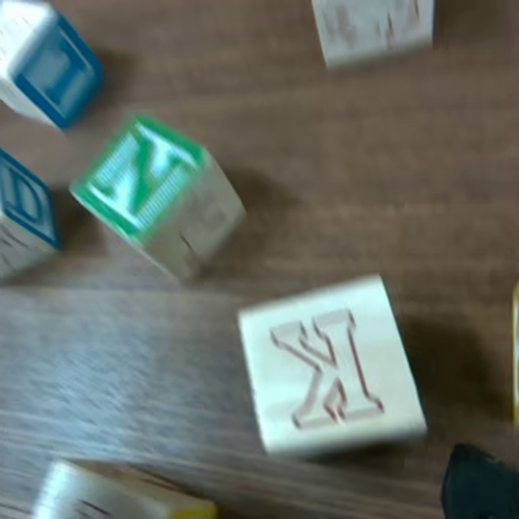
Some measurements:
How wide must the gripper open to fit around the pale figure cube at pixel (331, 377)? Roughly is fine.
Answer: I'd say 1 inch.
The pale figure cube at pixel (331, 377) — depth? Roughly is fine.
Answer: It's 4 inches away.
